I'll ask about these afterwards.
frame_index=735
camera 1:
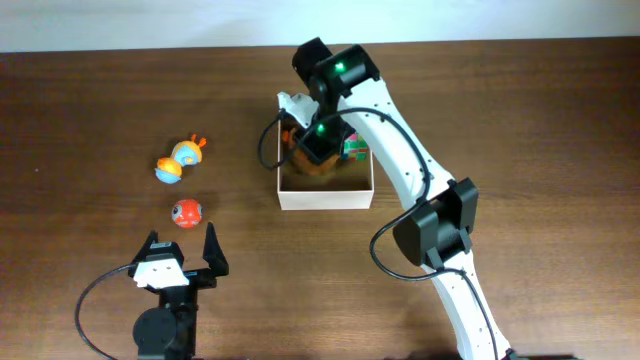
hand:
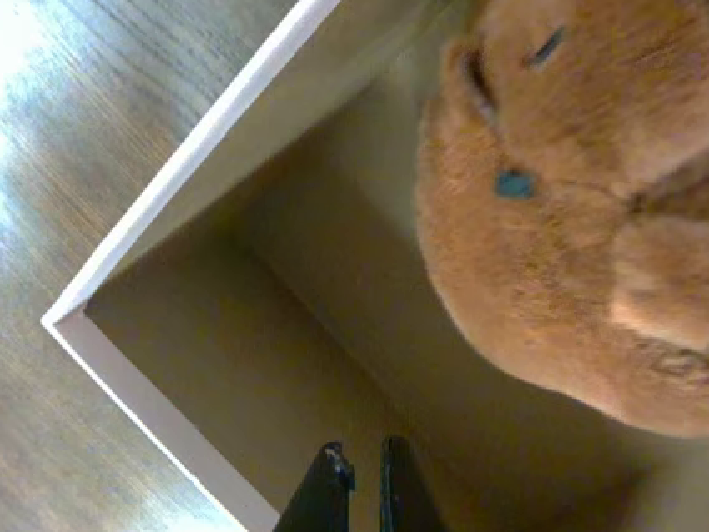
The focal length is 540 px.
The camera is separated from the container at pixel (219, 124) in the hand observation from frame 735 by one hundred five millimetres.
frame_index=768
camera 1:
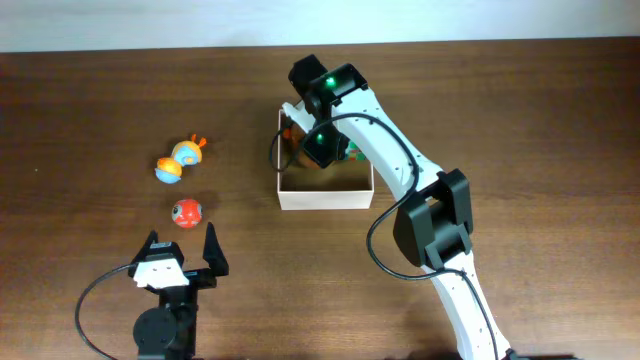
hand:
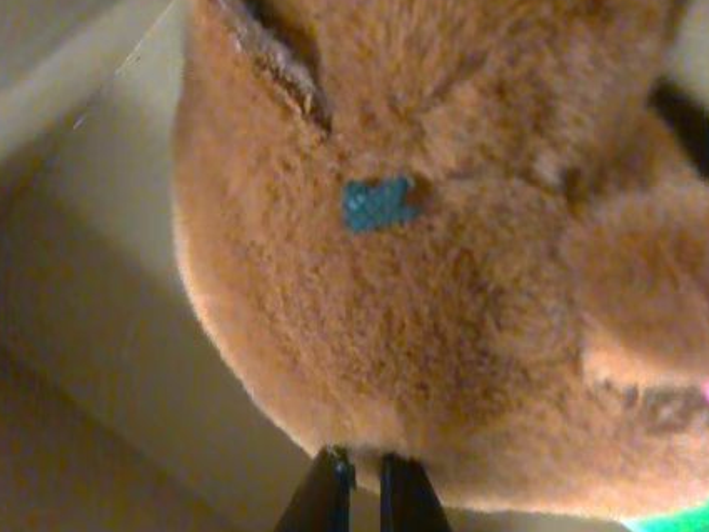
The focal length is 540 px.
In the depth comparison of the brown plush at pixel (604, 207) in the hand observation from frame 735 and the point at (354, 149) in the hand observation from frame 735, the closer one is the brown plush at pixel (604, 207) in the hand observation from frame 735.
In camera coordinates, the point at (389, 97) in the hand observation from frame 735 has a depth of one hundred ninety-two millimetres.
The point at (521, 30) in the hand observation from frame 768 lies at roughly eighty-two millimetres from the camera.
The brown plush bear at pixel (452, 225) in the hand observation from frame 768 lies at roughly eighty-eight millimetres from the camera.
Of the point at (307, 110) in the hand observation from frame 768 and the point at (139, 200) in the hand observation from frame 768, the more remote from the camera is the point at (139, 200) in the hand observation from frame 768.
